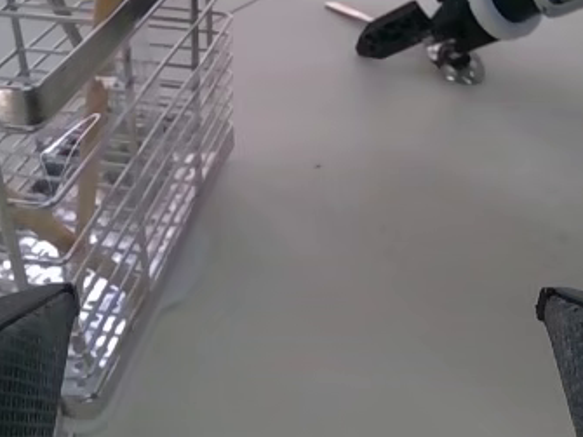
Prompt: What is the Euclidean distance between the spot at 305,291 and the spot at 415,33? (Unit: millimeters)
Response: Estimated: 252 mm.

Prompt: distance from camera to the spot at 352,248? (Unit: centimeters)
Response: Estimated at 34.1 cm.

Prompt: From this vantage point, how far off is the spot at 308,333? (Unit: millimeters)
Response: Around 293 mm.

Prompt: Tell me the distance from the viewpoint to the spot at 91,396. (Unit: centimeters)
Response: About 25.0 cm.

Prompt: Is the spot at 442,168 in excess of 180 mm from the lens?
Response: yes

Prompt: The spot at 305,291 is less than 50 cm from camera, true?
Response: yes

